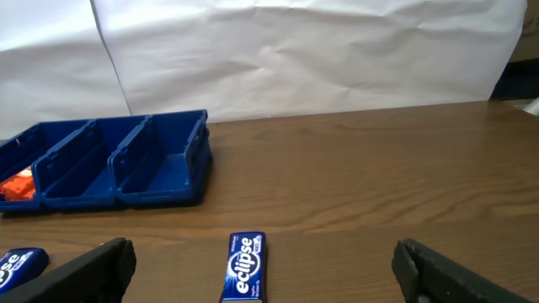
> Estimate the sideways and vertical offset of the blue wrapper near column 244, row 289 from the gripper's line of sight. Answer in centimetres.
Left: 2.2 cm, down: 14.6 cm
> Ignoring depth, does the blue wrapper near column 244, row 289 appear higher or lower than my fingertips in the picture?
Lower
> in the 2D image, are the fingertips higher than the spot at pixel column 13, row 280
Yes
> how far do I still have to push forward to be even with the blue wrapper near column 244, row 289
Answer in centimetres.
8.3 cm
